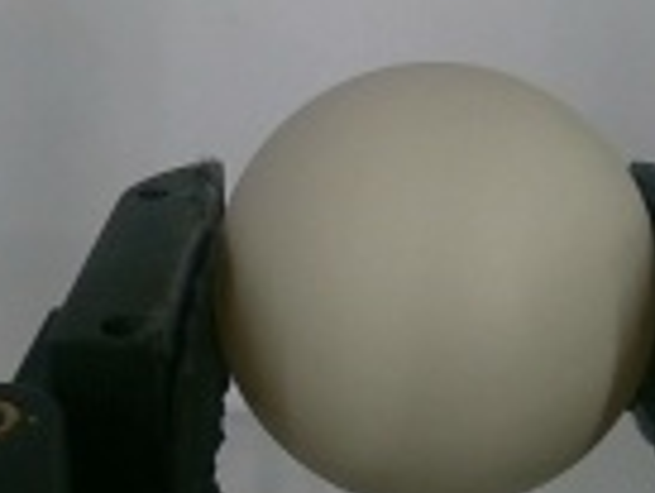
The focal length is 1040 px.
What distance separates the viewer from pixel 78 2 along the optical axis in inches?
10.95

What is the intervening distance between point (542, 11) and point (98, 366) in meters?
0.24

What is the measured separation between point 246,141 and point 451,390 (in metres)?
0.22

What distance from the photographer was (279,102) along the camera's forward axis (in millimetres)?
286

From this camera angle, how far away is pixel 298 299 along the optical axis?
0.08 meters

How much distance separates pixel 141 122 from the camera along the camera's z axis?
287 mm

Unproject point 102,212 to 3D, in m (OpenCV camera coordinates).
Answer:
(-0.063, -0.010, 0.293)

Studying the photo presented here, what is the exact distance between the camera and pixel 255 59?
11.14 inches

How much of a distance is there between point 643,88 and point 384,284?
0.23 meters

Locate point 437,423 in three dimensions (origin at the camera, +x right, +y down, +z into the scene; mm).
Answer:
(8, 13, 76)

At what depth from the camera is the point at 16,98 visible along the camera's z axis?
0.28m

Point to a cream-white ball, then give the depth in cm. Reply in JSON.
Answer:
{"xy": [437, 284], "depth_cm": 7.5}

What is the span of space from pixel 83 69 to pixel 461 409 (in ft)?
0.75

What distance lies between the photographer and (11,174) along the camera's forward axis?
0.952 ft

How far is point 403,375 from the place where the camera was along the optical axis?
0.07 metres
